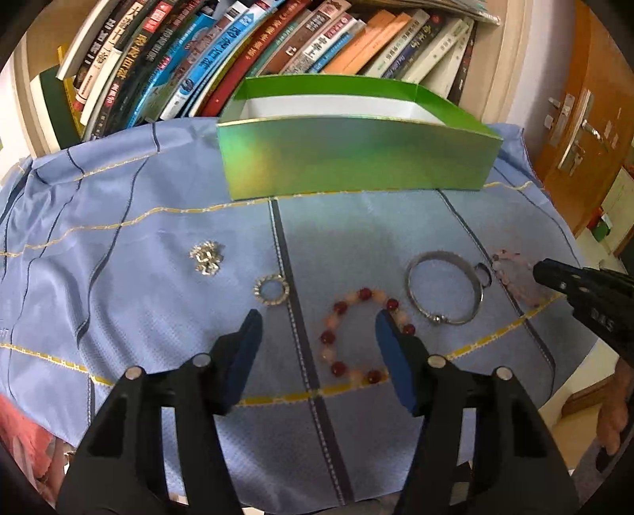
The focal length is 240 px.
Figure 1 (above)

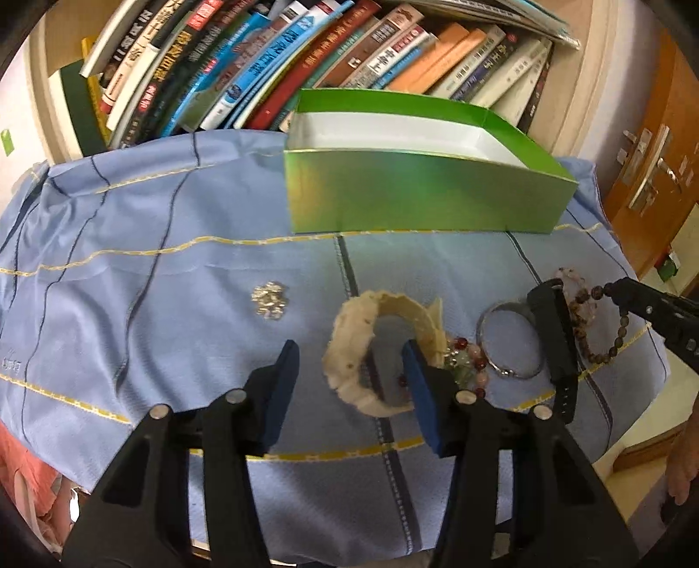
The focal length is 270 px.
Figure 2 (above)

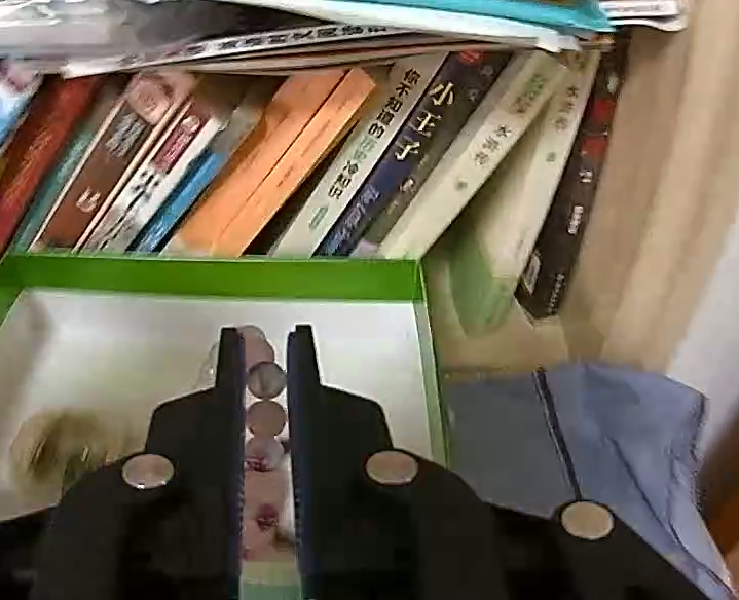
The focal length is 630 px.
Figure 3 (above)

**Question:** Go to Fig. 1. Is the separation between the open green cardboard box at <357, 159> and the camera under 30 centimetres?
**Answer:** Yes.

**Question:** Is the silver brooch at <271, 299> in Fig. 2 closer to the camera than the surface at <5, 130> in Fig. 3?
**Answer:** Yes.

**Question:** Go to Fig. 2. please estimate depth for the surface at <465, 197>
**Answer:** 19.5 centimetres.

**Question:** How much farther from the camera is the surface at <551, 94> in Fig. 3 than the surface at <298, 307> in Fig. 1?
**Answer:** 15.2 centimetres.

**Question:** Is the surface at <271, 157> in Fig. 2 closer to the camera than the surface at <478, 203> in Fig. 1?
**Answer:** No.

